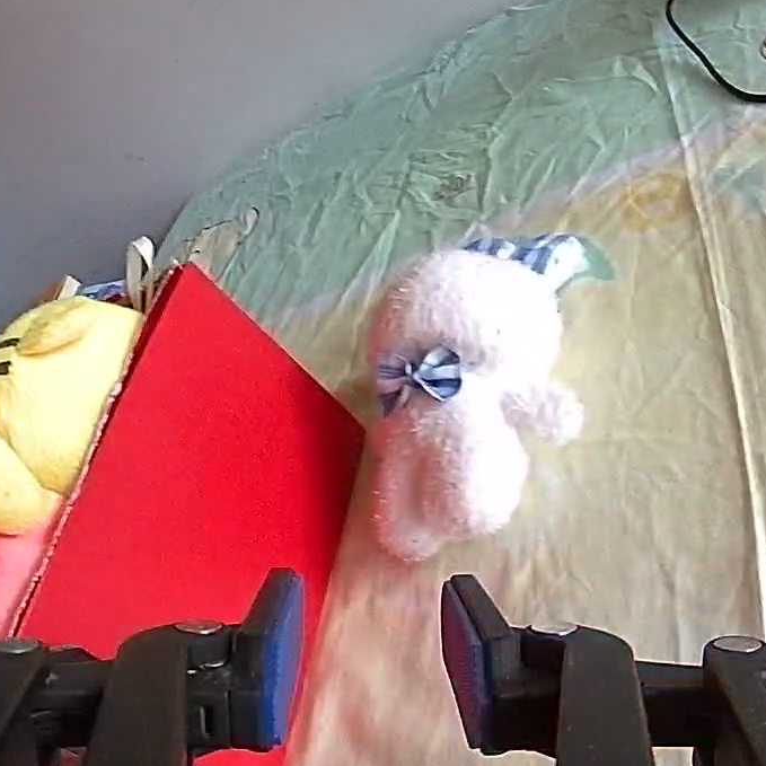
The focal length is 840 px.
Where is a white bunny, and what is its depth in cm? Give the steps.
Pixel: (465, 340)
Edge pixels: (473, 251), (479, 535)
Size in pixels = √((479 - 473)² + (535 - 251)²) = 284 px
True size ≈ 11.3 cm
Distance from the camera = focal length × true size / size in pixels = 840 × 11.3 / 284 = 33.4 cm
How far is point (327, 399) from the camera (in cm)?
40.2
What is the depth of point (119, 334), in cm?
32.4
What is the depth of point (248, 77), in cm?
76.1
